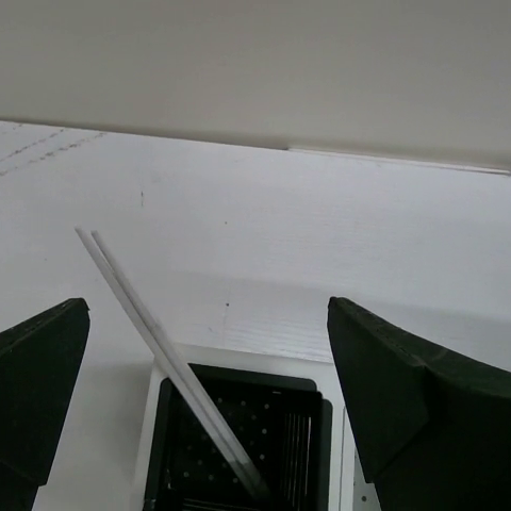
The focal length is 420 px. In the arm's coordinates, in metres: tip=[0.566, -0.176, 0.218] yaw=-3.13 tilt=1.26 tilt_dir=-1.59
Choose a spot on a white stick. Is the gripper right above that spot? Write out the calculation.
White stick: pixel (241, 462)
Where the gripper would land: (198, 340)
Error right in the image: about 0.026 m
Error up in the image: about -0.062 m
Image right, in the arm's axes = (cos(yaw), sin(yaw)) = (cos(-3.13), sin(-3.13)) = (-1.000, -0.012)
Image up, in the arm's axes = (-sin(yaw), cos(yaw)) = (0.012, -1.000)
Move = error right * image right + error up * image up = 0.026 * (-1.000, -0.012) + (-0.062) * (0.012, -1.000) = (-0.027, 0.062) m
Goal = tip + move = (0.566, -0.176) + (-0.027, 0.062) = (0.539, -0.114) m
Distance to move = sqrt((-0.027)^2 + 0.062^2) = 0.068 m
Lined up (within 0.02 m)? 0.068 >= 0.02, so no
